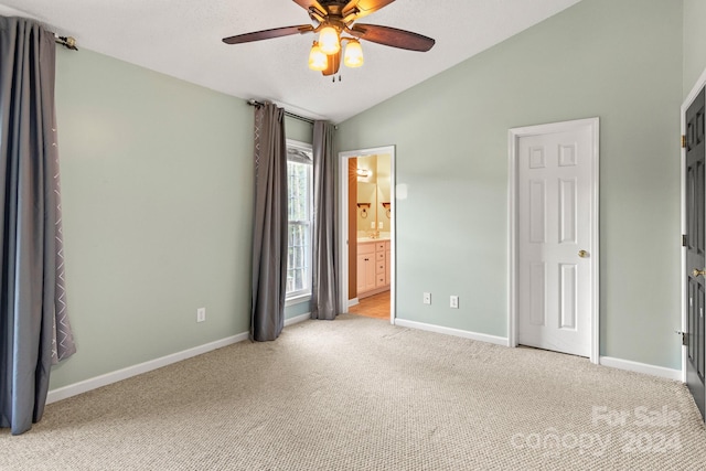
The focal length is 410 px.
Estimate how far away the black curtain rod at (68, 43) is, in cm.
260.2
